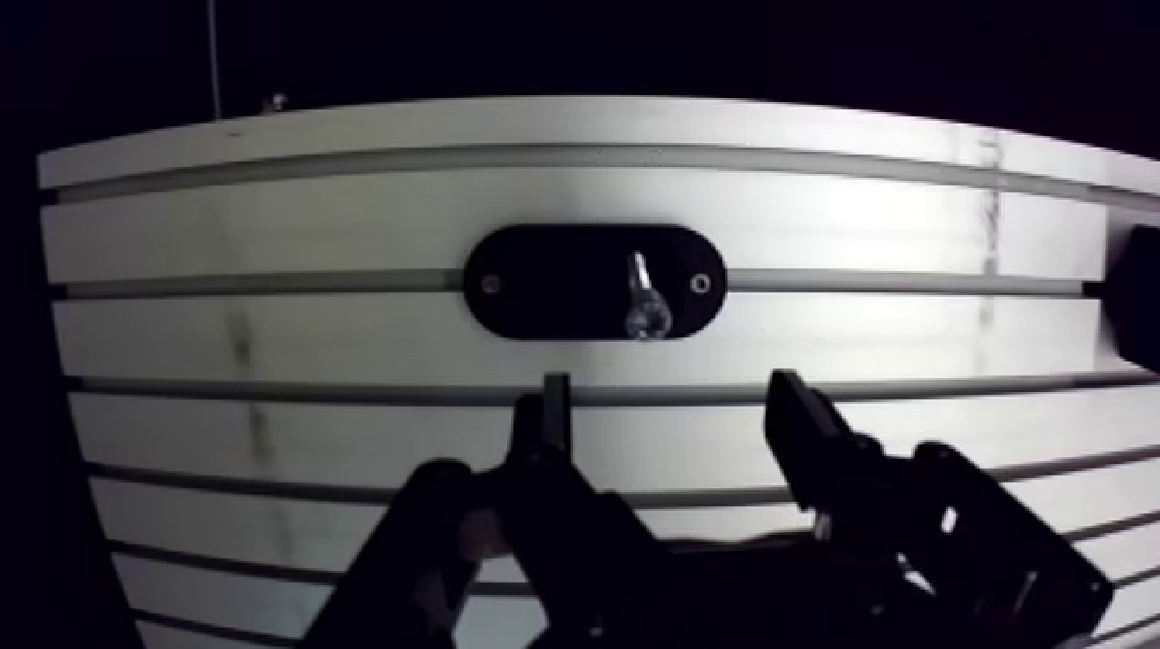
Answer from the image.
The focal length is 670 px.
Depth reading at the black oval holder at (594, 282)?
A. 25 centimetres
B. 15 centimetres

A

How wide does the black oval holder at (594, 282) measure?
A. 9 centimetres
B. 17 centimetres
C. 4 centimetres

C

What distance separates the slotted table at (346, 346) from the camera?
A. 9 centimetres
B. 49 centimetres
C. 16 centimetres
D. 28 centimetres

D

